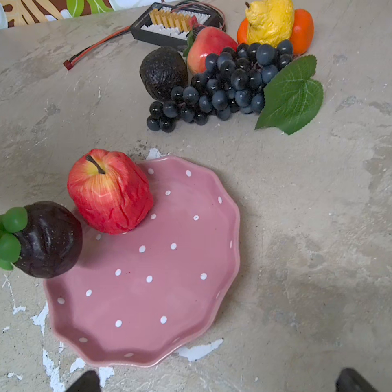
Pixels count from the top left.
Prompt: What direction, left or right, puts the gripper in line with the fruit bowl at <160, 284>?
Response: left

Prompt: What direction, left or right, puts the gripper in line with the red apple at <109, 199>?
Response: left

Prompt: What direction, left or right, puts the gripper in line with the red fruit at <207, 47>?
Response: left

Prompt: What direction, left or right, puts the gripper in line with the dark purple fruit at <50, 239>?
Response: left

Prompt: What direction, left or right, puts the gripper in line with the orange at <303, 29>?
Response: right

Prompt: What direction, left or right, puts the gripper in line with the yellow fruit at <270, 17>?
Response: right

